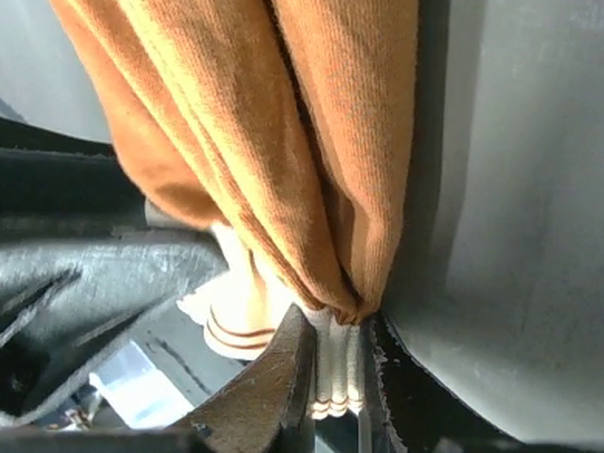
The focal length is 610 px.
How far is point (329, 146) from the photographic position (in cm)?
9.6

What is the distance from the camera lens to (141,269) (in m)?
0.15

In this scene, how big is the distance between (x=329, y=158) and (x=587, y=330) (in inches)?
2.00

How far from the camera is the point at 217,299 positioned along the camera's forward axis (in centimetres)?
15.7

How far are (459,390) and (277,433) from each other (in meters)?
0.08

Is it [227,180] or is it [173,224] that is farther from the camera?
[173,224]

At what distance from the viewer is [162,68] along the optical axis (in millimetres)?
98

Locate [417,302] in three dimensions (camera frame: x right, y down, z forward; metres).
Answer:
(0.026, 0.017, 0.131)

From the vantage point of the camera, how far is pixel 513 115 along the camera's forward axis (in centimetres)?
8.6

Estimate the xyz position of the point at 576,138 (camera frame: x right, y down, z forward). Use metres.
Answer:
(0.037, -0.012, 0.079)

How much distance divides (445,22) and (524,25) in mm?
13

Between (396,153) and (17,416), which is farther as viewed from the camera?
(17,416)

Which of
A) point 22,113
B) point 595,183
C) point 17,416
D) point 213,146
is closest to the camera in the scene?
point 595,183

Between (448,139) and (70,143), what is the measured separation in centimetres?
11.1

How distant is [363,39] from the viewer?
8.2 cm

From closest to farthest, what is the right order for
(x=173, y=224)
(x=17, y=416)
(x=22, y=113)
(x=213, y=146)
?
(x=213, y=146), (x=173, y=224), (x=17, y=416), (x=22, y=113)

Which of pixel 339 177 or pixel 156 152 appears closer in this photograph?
pixel 339 177

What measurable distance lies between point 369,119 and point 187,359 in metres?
0.27

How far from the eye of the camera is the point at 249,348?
0.520 feet

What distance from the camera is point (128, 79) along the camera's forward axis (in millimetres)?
108

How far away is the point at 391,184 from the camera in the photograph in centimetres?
9.7

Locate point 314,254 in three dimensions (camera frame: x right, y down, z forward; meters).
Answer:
(0.002, 0.005, 0.112)
